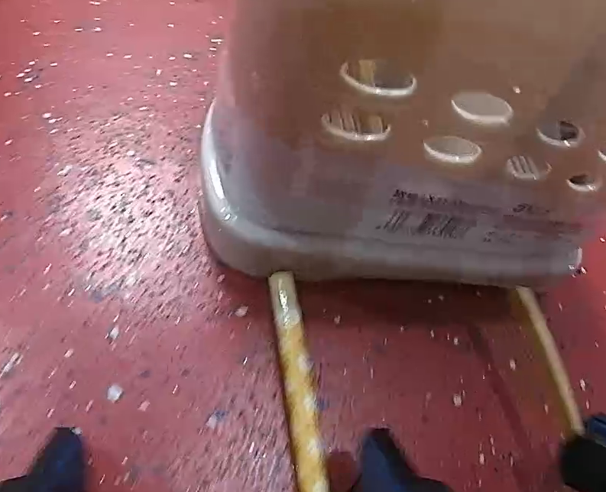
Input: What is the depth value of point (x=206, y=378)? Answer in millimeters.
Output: around 120 mm
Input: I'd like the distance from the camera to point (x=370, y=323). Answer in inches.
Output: around 6 in
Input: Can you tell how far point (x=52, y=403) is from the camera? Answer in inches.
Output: around 4 in
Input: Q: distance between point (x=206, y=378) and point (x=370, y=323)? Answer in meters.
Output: around 0.05 m
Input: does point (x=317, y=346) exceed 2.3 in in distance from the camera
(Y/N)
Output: Y
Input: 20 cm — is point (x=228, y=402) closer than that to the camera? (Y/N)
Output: Y
